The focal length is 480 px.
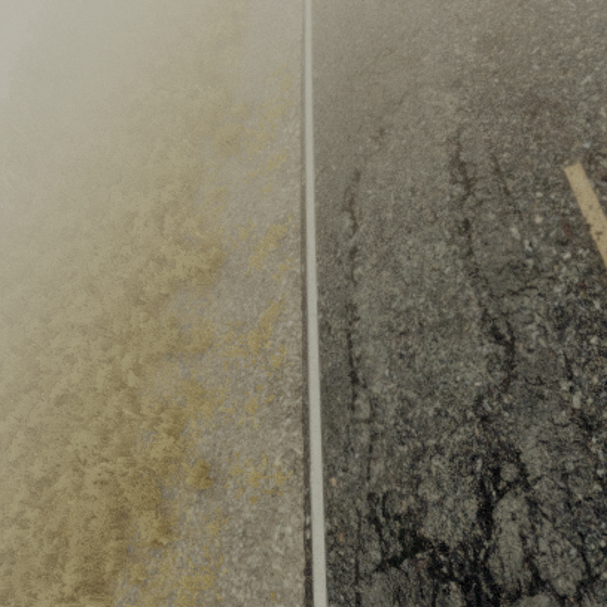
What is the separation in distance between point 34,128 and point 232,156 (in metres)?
13.2

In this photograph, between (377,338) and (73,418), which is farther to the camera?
(73,418)

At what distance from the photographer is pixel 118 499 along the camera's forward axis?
6.72 metres

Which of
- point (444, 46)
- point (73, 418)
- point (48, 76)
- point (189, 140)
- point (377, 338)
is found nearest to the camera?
point (377, 338)

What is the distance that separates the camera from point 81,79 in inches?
767

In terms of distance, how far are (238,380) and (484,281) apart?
3851 mm

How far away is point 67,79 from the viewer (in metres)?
21.2

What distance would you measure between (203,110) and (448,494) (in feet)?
34.4

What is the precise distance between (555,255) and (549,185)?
101 cm

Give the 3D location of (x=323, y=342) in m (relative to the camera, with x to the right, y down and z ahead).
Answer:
(0.26, 0.56, 6.74)

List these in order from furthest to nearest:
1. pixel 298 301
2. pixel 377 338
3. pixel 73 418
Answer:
1. pixel 73 418
2. pixel 298 301
3. pixel 377 338

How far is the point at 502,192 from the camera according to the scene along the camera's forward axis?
6.30 metres

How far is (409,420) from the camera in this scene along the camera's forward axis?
5.51 meters

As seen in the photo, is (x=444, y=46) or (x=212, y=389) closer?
(x=212, y=389)

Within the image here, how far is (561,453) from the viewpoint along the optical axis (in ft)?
15.1

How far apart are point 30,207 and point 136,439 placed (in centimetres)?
1246

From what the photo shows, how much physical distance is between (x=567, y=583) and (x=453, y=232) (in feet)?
13.1

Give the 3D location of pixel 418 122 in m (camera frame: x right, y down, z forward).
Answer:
(1.80, -2.86, 7.75)

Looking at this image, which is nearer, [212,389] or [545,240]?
[545,240]

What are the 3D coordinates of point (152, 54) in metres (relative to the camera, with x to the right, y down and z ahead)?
(-5.31, -8.67, 16.34)

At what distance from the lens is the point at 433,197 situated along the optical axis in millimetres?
6862

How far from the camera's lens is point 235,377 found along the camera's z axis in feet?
24.7

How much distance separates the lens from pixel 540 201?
595 centimetres
